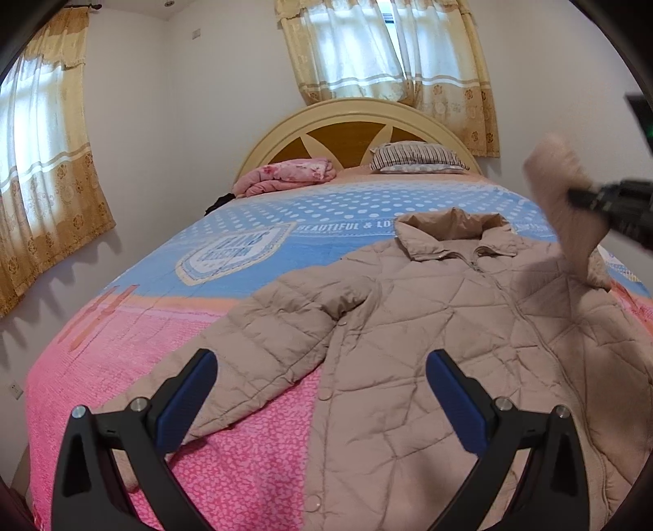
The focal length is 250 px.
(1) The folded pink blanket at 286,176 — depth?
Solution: Approximately 123.8 cm
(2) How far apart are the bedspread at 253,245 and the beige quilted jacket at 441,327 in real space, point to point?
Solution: Approximately 48.5 cm
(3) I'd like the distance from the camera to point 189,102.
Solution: Approximately 153.6 cm
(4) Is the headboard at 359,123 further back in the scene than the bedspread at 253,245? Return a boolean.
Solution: True
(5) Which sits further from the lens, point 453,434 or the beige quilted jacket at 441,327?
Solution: The beige quilted jacket at 441,327
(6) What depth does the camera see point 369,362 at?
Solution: Approximately 22.8 cm
